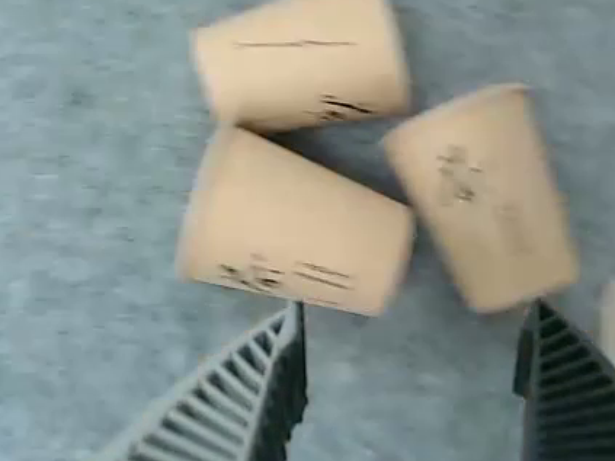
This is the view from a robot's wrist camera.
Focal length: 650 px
Question: To tow the tan paper cup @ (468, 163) closer to the centre of the photo, which side of it should the rope be tied to, left or right?
Answer: Left.

Question: If you counted objects on each side of the photo's vertical midline, which side's count, left or right, would leave out the tan paper cup?
Answer: Left.

